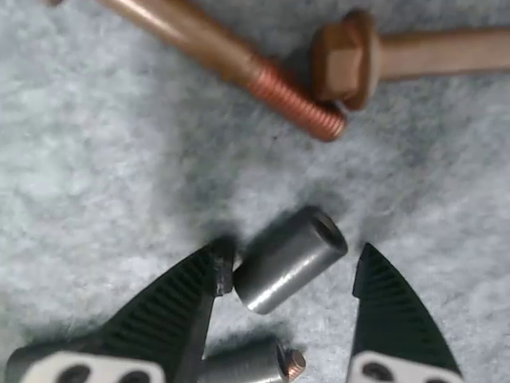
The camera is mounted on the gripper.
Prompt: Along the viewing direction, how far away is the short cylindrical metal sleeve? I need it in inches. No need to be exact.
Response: approx. 4 inches

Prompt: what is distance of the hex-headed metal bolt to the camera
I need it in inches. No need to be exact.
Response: approx. 3 inches

